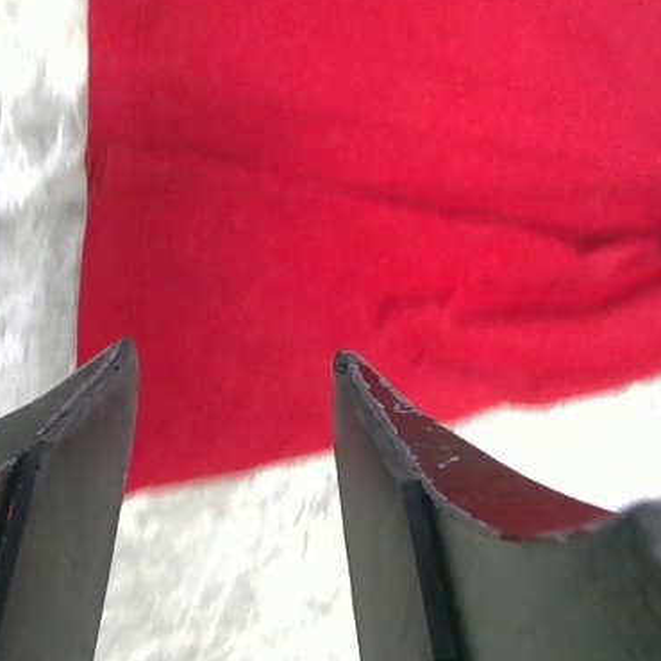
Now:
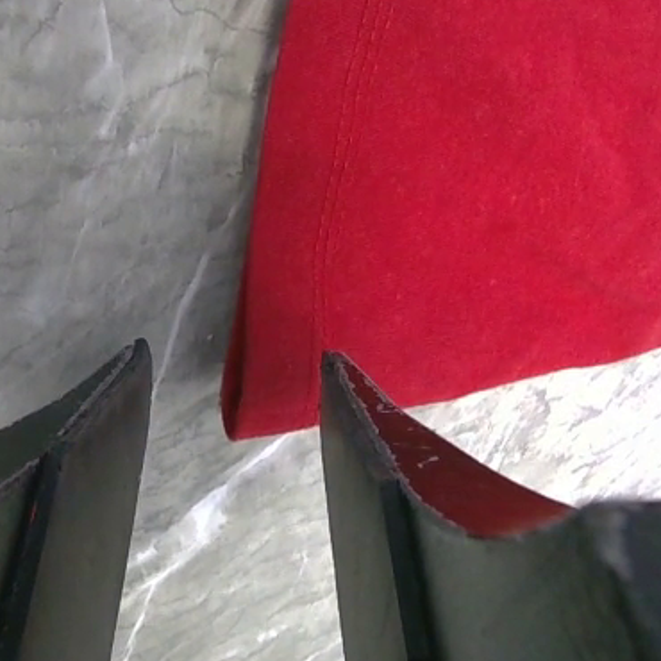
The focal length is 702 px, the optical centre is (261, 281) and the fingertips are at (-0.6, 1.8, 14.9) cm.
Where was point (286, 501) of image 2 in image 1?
[137, 551]
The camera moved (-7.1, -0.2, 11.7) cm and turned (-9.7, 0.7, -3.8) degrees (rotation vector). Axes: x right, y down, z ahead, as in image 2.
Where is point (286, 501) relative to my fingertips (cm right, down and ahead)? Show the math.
In image 1: (137, 551)
Lens distortion: small
With the camera's turn undone = (137, 551) rotated by (9.7, -0.7, 3.8) degrees = (121, 414)
Disparity in x = 121 - 286 = -165 px
Pixels from centre = 121 - 261 = -140 px
Depth = (focal length × move right - pixels from centre × move ahead) / disparity = (702 × (-7.1) - (-140) × 11.7) / (-165) = (-4984.2 - (-1638)) / (-165) = -3346.2 / (-165) = 20.3 cm
Right of the camera = (x - centre x) × depth / focal length = (286 - 261) × 20.3 / 702 = 0.7 cm
Down from the camera = (y - centre y) × depth / focal length = (501 - 281) × 20.3 / 702 = 6.4 cm
Offset = (right, down, depth) - fingertips = (0.7, 6.4, 20.3) - (-0.6, 1.8, 14.9) = (1.3, 4.6, 5.4) cm
Between the fingers? no
